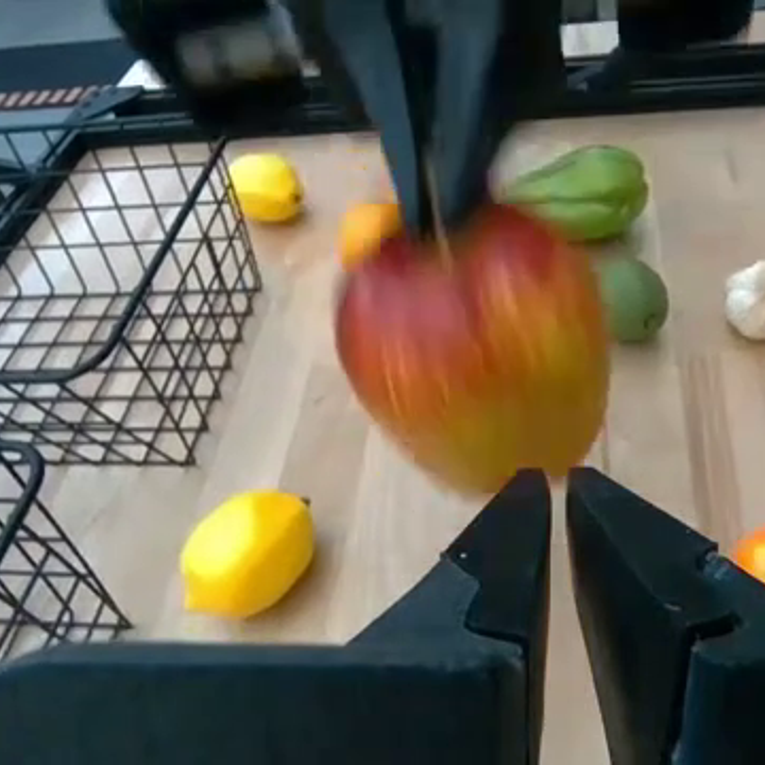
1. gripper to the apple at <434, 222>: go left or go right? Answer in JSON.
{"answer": "left"}
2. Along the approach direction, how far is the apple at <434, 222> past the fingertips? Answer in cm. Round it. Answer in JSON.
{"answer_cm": 8}
